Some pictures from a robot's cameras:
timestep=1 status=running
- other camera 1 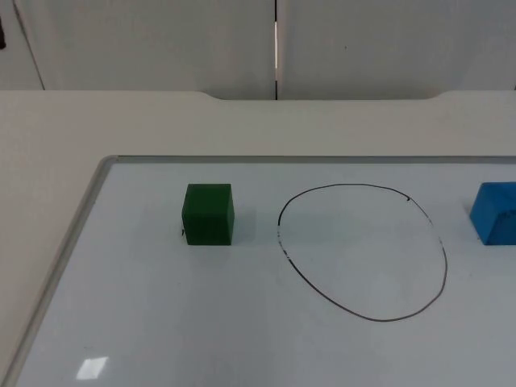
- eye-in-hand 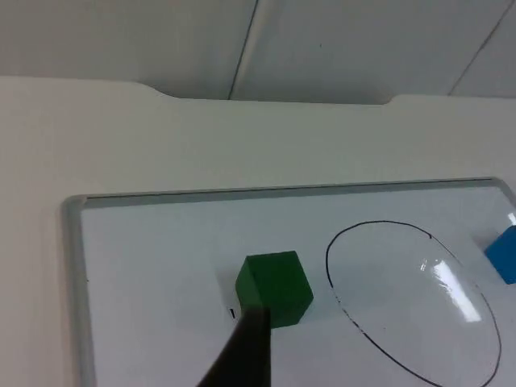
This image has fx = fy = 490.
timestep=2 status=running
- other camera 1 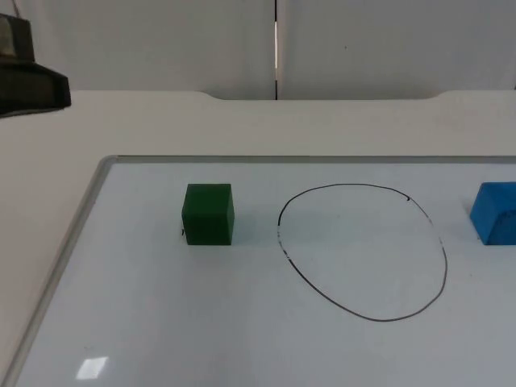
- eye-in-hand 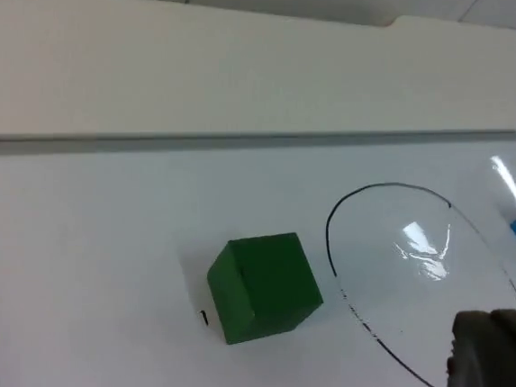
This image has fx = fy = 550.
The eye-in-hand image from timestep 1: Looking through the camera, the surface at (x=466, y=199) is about 67.2 centimetres away.
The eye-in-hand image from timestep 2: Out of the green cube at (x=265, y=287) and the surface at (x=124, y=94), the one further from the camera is the surface at (x=124, y=94).
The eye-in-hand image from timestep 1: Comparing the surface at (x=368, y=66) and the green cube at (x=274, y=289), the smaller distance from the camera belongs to the green cube at (x=274, y=289).
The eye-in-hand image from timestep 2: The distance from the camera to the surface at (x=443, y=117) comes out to 62.1 centimetres.
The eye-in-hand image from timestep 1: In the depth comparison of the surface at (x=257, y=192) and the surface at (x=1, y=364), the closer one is the surface at (x=1, y=364).
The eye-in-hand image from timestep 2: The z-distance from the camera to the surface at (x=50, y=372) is 30.7 centimetres.
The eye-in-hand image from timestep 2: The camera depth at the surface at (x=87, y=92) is 43.7 centimetres.
